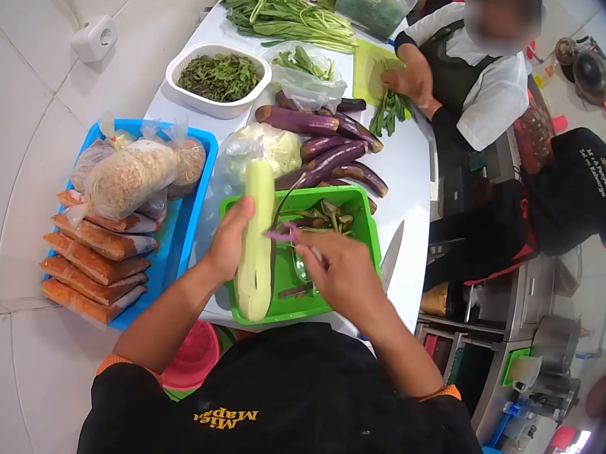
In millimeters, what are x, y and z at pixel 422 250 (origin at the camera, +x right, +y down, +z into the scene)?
(325, 64, 646)

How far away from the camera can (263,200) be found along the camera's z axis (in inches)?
13.41

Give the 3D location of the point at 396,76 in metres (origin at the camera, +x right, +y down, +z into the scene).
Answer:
(0.303, -0.463, 0.665)

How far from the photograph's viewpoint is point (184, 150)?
399 mm

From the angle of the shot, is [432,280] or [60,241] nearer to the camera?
[60,241]

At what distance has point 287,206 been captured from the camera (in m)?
0.539

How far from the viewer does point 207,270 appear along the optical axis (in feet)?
1.093

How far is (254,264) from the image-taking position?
13.66 inches

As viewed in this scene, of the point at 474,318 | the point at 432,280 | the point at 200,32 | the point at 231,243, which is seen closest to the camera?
the point at 231,243

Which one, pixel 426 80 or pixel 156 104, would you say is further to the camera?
pixel 156 104

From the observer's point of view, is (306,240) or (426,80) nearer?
(306,240)

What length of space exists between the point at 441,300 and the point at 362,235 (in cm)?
115.5

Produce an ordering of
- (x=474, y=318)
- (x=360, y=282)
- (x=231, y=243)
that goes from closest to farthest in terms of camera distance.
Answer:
(x=360, y=282) → (x=231, y=243) → (x=474, y=318)

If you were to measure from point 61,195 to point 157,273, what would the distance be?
270 mm

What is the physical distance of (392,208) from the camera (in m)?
0.662

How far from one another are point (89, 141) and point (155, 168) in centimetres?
24.4

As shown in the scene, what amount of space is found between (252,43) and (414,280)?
33.33 inches

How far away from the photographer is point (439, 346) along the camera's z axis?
129.7cm

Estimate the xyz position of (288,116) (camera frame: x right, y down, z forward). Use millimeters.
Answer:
(-29, -255, 558)

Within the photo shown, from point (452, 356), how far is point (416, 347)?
46.24 inches

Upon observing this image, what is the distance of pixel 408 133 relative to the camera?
720mm

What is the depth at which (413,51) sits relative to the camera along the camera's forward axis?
543 mm

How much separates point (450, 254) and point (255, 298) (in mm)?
1278
